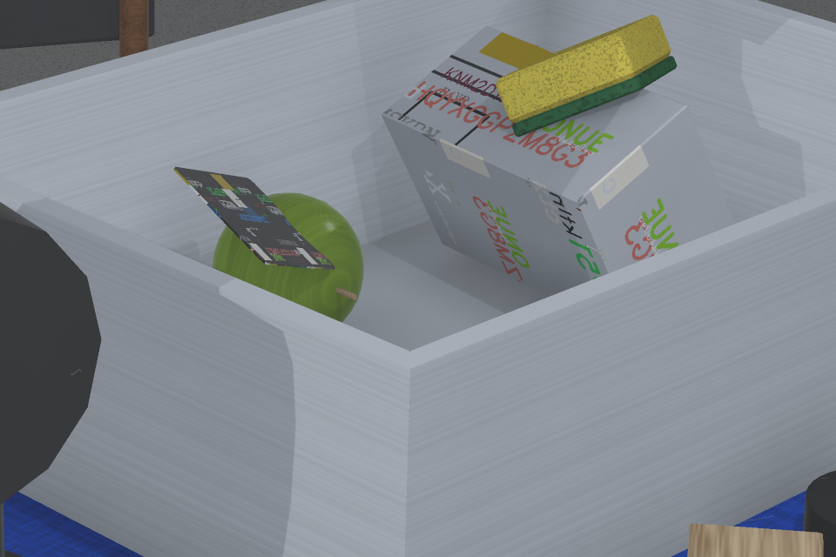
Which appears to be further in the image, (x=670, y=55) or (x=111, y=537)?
(x=670, y=55)

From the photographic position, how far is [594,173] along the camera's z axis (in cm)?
129.6

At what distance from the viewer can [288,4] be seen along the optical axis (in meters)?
4.851

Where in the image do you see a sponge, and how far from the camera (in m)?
[586,75], 1.319 m

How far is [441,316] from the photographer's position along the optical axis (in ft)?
4.497

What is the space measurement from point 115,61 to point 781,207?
0.299 metres

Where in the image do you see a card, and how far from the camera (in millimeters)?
(254,219), 1264 millimeters

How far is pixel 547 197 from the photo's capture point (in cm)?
130.7

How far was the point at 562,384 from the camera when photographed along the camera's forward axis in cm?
109.7

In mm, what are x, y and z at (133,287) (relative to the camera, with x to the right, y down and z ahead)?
(-101, 3, 1127)

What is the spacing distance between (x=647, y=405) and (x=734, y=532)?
0.215 feet

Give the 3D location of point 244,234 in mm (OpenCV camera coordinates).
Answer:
(-67, -17, 1231)

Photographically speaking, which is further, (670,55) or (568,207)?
(670,55)

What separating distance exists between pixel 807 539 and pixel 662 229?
257 millimetres

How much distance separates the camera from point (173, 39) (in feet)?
15.357

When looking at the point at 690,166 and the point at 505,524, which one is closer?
the point at 505,524

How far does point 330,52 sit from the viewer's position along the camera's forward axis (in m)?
1.393

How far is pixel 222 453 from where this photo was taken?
1.116 metres

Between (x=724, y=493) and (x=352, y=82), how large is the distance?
12.23 inches
